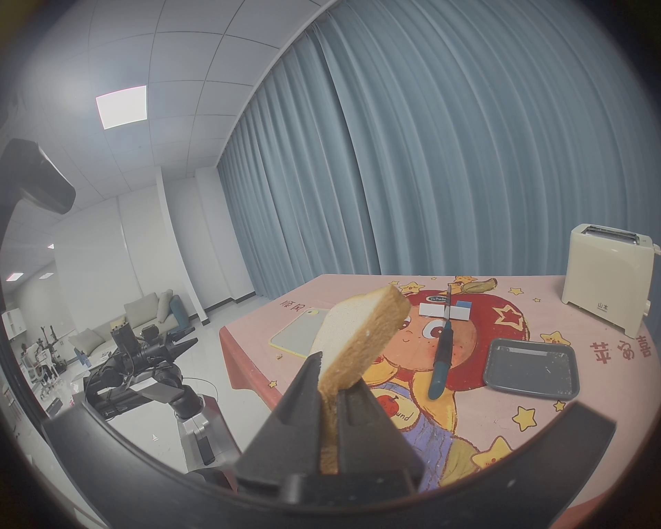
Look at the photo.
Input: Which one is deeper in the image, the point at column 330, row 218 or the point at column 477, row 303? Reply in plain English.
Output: the point at column 330, row 218
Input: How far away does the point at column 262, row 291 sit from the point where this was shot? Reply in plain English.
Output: 330 centimeters, roughly.
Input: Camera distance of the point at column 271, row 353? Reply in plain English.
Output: Approximately 40 centimeters.
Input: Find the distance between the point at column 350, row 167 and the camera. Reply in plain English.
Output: About 113 centimeters from the camera.
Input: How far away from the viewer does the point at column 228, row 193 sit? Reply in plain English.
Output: It's roughly 304 centimeters from the lens.
